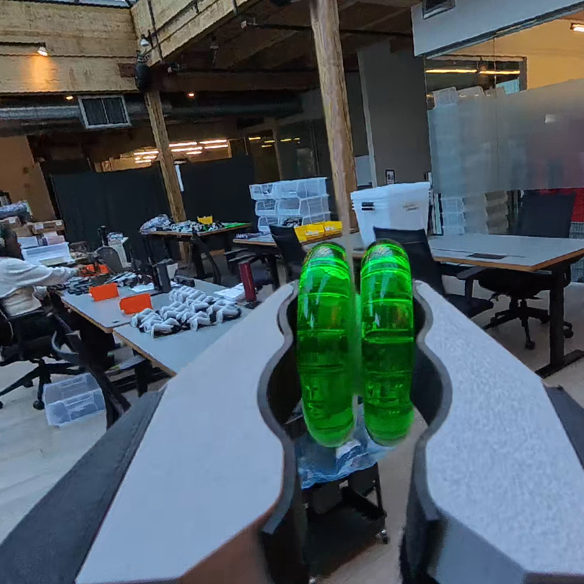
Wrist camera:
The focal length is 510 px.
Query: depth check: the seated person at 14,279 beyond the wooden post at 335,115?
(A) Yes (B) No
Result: B
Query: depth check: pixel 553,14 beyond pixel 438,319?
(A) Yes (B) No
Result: A
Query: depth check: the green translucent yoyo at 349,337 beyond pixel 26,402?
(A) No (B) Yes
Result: A
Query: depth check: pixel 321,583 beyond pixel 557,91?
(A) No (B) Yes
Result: A
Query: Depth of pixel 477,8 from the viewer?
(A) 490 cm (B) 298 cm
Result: A
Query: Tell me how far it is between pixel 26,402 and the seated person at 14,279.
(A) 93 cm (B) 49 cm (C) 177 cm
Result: A
